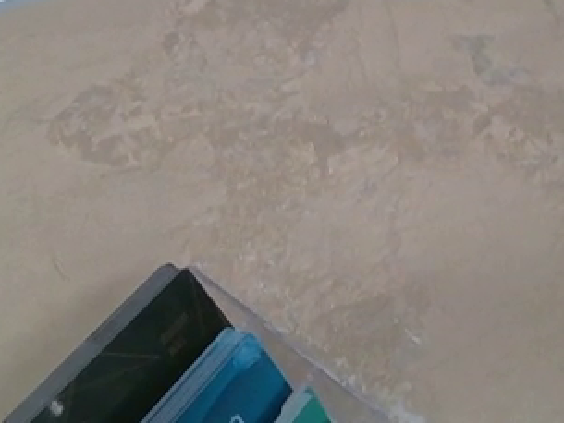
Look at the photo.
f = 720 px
Input: Let me know the depth of point column 65, row 95.
Output: 0.462 m
Input: Distance from camera: which is greater, point column 139, row 26 or point column 21, row 181?
Output: point column 139, row 26
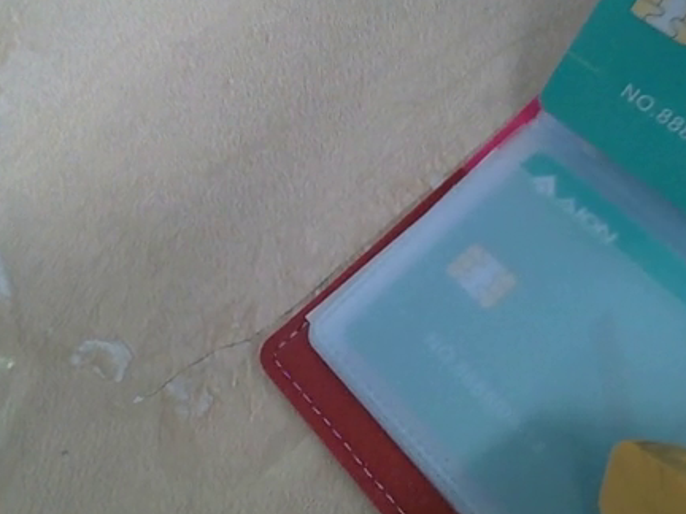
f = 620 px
Input: Let me know the depth of point column 324, row 262.
Output: 0.133 m
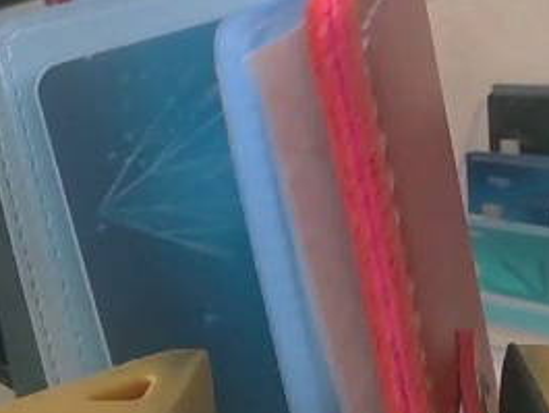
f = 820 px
Input: Let me know the depth of point column 189, row 295.
Output: 0.106 m
